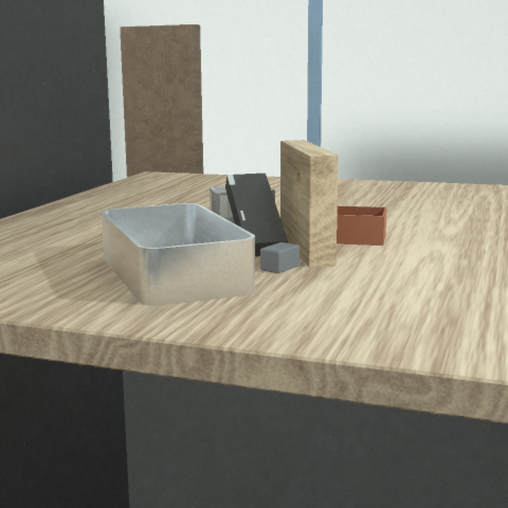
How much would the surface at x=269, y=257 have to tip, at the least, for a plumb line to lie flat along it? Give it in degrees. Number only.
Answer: 1
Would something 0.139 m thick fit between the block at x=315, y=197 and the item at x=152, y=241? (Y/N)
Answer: N
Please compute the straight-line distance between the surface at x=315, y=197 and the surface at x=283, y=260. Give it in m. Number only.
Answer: 0.071
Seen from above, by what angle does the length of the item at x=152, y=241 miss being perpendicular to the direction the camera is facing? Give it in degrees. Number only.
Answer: 69
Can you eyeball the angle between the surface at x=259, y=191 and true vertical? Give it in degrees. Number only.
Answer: 59
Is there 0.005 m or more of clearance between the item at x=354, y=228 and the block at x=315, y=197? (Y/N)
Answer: Y
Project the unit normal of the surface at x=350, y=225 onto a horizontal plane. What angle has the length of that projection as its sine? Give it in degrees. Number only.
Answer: 90
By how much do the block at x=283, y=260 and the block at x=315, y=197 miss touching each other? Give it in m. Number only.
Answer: 0.009
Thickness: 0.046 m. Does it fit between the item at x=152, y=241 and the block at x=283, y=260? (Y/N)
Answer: N
